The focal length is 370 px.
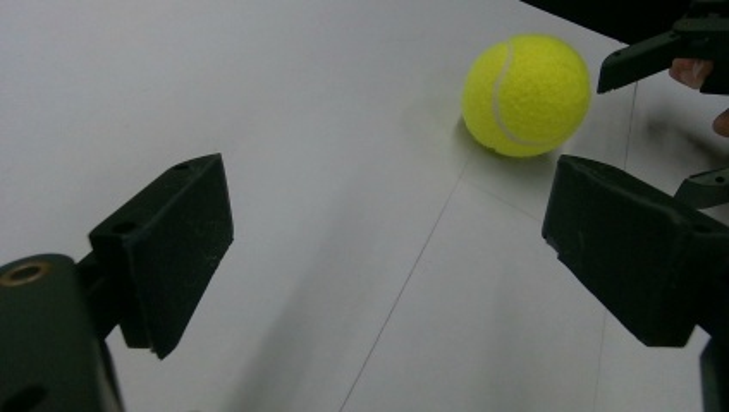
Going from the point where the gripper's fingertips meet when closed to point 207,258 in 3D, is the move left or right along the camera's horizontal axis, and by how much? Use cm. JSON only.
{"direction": "left", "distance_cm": 4.1}

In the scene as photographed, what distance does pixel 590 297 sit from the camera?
18.4cm

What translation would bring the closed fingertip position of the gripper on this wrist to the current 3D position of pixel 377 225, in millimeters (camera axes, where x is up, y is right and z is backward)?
(-14, 2, -77)

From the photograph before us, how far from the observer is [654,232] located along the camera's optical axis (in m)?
0.07

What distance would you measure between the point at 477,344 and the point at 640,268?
0.10m

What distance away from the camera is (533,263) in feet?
0.62

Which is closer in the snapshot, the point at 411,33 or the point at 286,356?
the point at 286,356

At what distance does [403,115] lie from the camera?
9.18 inches

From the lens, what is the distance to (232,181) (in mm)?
183

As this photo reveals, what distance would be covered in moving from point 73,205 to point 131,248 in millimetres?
134

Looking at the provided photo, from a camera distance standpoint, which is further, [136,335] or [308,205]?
[308,205]

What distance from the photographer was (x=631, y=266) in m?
0.07

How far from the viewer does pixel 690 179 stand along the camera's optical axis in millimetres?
168

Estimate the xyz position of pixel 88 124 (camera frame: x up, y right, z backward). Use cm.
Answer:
(4.2, -14.0, -18.8)

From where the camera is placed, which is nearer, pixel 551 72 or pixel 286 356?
pixel 286 356

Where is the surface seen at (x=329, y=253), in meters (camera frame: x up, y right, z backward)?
(-0.021, -0.016, -0.171)

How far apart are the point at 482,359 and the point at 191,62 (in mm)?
228

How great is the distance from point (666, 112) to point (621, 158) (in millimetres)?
89

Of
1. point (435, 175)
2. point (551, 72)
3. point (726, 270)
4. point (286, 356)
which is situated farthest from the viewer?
point (435, 175)

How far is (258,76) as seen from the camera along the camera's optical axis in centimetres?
22.9

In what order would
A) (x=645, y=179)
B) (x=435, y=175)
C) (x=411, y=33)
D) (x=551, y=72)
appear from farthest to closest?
(x=411, y=33) → (x=645, y=179) → (x=435, y=175) → (x=551, y=72)

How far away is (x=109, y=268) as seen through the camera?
0.206 feet

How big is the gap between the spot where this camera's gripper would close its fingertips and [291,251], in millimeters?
75

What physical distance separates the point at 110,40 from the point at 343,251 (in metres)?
0.20

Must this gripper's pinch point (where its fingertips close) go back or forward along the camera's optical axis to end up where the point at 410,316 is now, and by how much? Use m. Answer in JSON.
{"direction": "forward", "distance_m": 0.054}

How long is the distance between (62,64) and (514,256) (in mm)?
268

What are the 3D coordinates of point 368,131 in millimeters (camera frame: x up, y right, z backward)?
(44, 2, -220)
